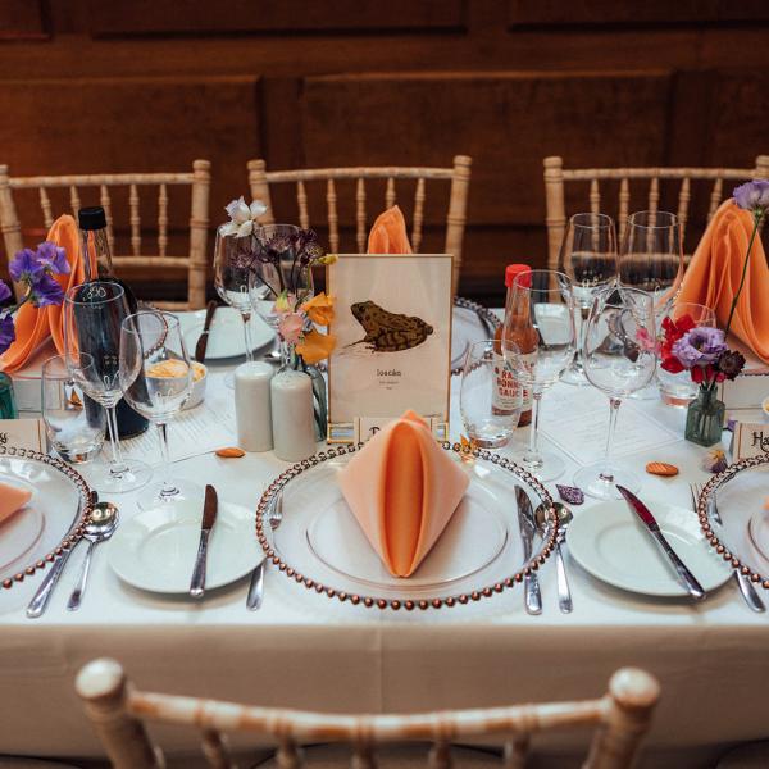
<question>Does the framed card stand at pixel [388, 342] fit in 0.07 m of space side to side? Yes or no?</question>
<answer>no</answer>
<question>Before I do anything, I need to know how wide the wine glass at pixel [618, 373] is. Answer in m. Tell me briefly.</question>
<answer>0.08 m wide.</answer>
<question>Of the two, the wine bottle with black foil at pixel [107, 272] and the white dinner plate at pixel [638, 550], which one is farther back? Answer in a sentence.</question>
<answer>I'd go with the wine bottle with black foil.</answer>
<question>With the gripper opened to 0.2 m, will the orange folded napkin at pixel [403, 492] fit between the fingers? Yes or no?</question>
<answer>yes</answer>
<question>depth from camera for the orange folded napkin at pixel [403, 492]
Answer in m. Tell me briefly.</question>
<answer>1.43 m, roughly.</answer>
<question>Is the copper beaded charger at pixel [446, 565] or is the framed card stand at pixel [388, 342] the farther one from the camera? Answer in a sentence.</question>
<answer>The framed card stand is the more distant one.</answer>
<question>Figure out the length of the wine glass at pixel [618, 373]. Answer in m. Answer in a sentence.</question>
<answer>I'd put the wine glass at pixel [618, 373] at 0.24 m.</answer>
